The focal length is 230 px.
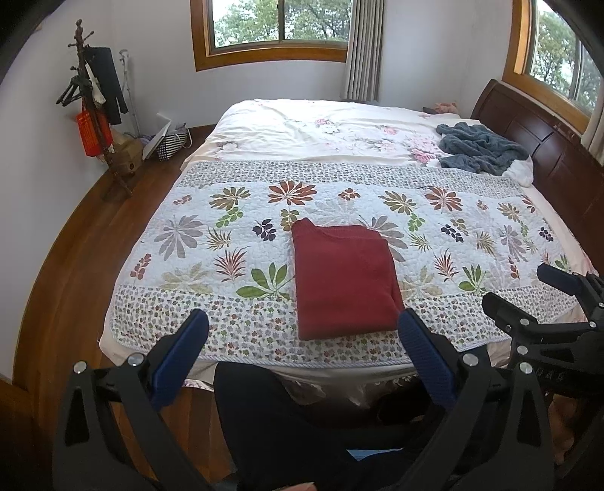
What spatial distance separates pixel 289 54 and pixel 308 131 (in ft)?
3.871

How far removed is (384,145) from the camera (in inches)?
41.63

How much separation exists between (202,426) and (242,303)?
705mm

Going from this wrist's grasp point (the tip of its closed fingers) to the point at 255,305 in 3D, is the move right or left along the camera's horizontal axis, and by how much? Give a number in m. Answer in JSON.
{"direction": "left", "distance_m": 0.108}

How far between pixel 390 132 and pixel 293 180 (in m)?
0.752

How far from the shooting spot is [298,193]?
78.1cm

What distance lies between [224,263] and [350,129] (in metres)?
1.048

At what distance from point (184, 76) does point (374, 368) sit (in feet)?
8.484

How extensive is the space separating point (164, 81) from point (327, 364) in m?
2.635

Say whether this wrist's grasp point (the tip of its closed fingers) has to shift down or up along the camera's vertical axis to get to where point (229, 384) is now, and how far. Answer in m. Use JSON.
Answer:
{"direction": "down", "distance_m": 0.228}

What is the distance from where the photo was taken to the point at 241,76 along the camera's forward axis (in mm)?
1658

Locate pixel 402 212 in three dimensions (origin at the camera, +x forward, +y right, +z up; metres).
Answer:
(0.726, 0.331, 0.130)

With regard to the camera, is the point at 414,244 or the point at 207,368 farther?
the point at 414,244

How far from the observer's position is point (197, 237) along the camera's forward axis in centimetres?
62.8

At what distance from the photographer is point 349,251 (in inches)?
21.93

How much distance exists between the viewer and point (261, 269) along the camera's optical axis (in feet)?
1.840

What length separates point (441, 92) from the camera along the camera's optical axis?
1607 mm

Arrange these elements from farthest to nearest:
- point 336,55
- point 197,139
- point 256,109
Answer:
point 197,139 → point 336,55 → point 256,109

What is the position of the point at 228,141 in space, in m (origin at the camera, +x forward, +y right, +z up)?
(1.071, -0.390, 0.566)

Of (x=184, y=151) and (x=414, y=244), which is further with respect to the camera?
(x=184, y=151)

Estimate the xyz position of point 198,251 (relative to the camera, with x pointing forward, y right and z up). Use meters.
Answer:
(0.593, -0.290, -0.003)

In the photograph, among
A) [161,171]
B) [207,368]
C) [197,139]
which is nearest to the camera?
[207,368]

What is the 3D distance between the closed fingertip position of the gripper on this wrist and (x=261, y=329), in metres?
0.372

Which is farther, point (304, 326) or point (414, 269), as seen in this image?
point (414, 269)

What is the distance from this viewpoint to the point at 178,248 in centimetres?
59.9

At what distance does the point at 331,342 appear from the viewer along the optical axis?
0.460 meters

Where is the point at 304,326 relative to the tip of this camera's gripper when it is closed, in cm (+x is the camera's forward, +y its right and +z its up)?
(32.7, 0.1, -12.0)
